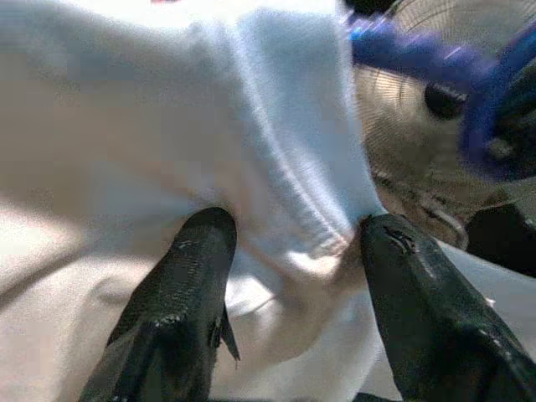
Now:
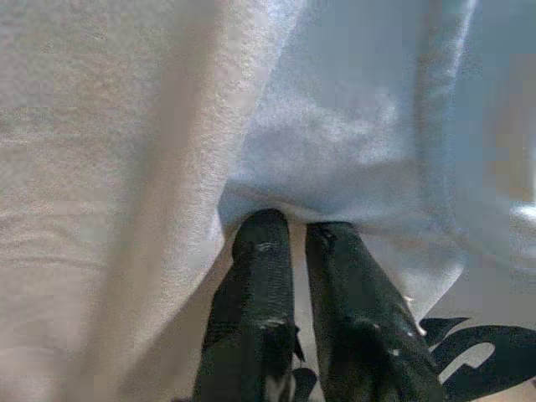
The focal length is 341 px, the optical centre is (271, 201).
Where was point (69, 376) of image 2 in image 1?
out of view
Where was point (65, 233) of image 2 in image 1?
out of view
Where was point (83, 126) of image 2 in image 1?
out of view
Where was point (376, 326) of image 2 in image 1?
on the gripper
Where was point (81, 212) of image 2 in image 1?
out of view
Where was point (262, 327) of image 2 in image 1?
on the gripper
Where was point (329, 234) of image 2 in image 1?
on the gripper
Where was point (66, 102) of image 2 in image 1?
out of view
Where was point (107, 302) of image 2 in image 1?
out of view
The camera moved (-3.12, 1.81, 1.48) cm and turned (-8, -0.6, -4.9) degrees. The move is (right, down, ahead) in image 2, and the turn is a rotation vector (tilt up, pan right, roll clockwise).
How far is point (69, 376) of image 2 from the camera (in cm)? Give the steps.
Same point in image 1: out of view, so can't triangulate
Estimated depth ≈ 13.1 cm
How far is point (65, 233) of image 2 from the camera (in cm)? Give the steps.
Same point in image 1: out of view, so can't triangulate
Estimated depth ≈ 8.9 cm
